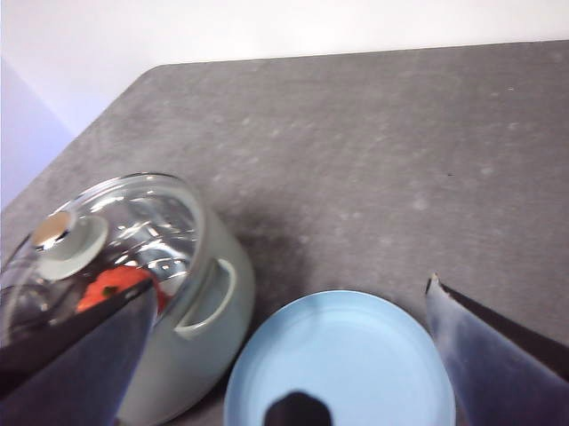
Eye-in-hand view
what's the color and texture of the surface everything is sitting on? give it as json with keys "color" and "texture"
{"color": "dark grey", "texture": "mottled"}
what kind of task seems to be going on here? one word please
cooking
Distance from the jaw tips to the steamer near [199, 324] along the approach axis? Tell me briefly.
0.153 meters along the approach axis.
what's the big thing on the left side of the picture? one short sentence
it's a light grey pot with a clear lid.
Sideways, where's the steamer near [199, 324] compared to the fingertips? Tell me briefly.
Just about 0.074 meters to the left.
